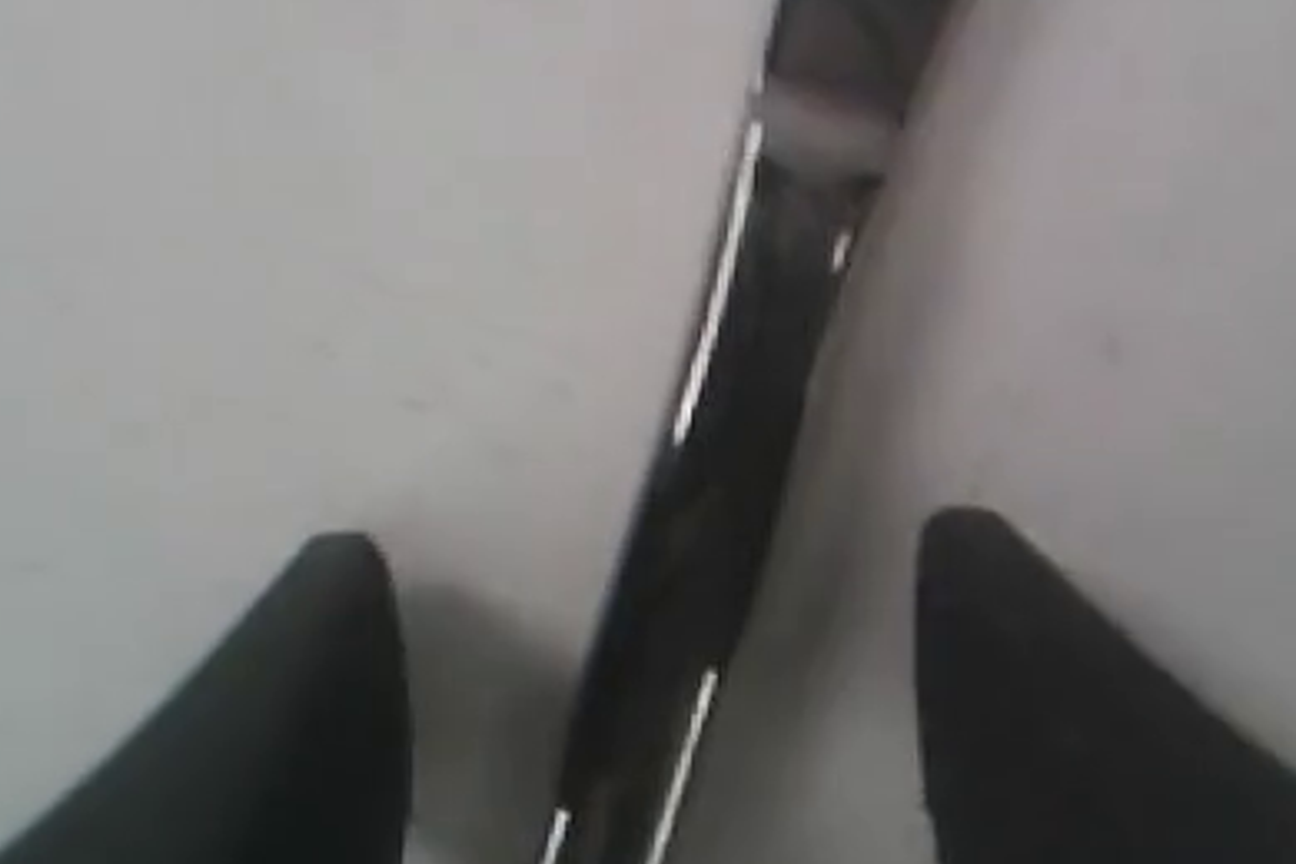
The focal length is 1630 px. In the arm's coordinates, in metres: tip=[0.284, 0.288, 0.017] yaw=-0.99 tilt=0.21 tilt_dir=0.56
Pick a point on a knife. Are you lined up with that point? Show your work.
Knife: at (719, 433)
Spot straight below the gripper: (624, 694)
Gap right in the image: about 0.007 m
Gap up in the image: about 0.022 m
Image right, in the arm's axes = (cos(yaw), sin(yaw)) = (cos(-0.99), sin(-0.99)) = (0.549, -0.836)
Image up, in the arm's axes = (-sin(yaw), cos(yaw)) = (0.836, 0.549)
Move = gap right * image right + gap up * image up = 0.007 * (0.549, -0.836) + 0.022 * (0.836, 0.549) = (0.022, 0.006) m
New position = tip + move = (0.284, 0.288) + (0.022, 0.006) = (0.306, 0.294) m
Distance to move = sqrt(0.022^2 + 0.006^2) = 0.023 m
Lined up (within 0.02 m)? 0.023 >= 0.02, so no
